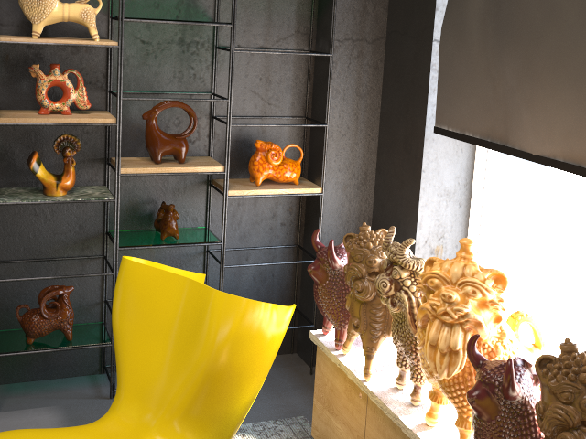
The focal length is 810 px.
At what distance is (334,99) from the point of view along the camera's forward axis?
12.9 ft

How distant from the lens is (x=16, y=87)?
139 inches

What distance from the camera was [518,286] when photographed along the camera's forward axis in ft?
15.2

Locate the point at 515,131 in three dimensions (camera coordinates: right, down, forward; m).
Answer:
(0.84, -0.33, 3.04)

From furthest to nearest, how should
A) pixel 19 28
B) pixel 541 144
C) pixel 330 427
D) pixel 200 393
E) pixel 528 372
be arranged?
1. pixel 19 28
2. pixel 330 427
3. pixel 541 144
4. pixel 200 393
5. pixel 528 372

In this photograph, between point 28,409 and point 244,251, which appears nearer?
point 28,409

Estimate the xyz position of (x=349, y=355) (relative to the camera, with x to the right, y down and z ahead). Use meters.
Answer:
(0.21, 0.51, 3.11)

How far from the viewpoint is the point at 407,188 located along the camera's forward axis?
381 centimetres

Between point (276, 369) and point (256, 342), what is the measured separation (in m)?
1.55

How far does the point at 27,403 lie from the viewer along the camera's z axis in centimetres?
370

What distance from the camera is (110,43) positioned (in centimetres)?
338

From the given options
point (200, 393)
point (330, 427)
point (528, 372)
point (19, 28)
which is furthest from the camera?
point (19, 28)

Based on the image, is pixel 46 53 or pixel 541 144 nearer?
pixel 541 144

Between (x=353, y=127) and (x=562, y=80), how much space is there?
54.4 inches

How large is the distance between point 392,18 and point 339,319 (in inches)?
62.2

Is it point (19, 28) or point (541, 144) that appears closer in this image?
point (541, 144)

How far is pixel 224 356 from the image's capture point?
264 centimetres

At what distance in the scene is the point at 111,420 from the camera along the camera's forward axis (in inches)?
110

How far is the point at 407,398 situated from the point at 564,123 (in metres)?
1.08

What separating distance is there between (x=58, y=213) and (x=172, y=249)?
1.91ft

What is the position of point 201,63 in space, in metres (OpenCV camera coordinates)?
(-0.44, -0.74, 3.81)

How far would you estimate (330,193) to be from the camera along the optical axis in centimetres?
404

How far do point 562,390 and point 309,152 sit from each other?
7.91ft
